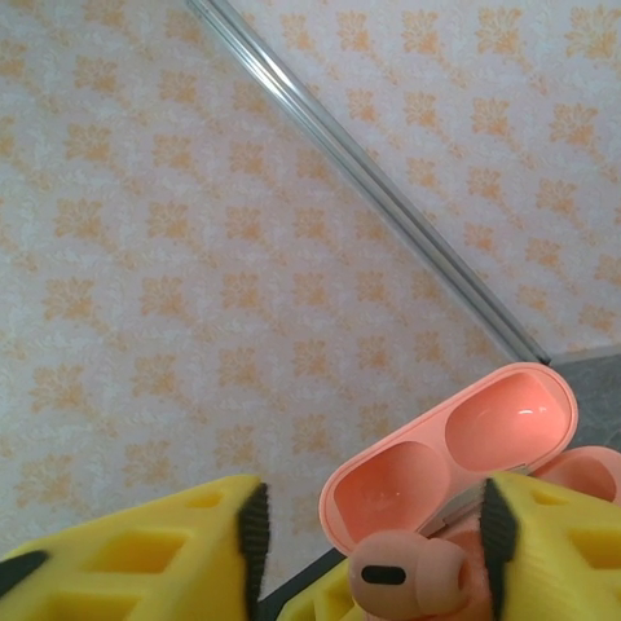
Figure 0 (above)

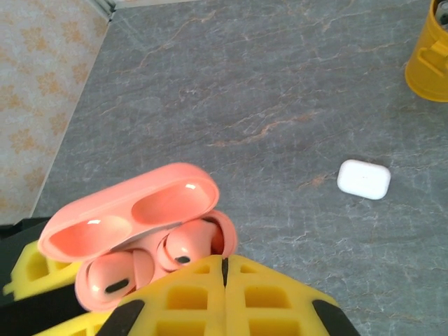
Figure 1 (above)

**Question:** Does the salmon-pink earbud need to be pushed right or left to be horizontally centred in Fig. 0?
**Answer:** left

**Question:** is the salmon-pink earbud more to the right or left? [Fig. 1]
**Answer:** left

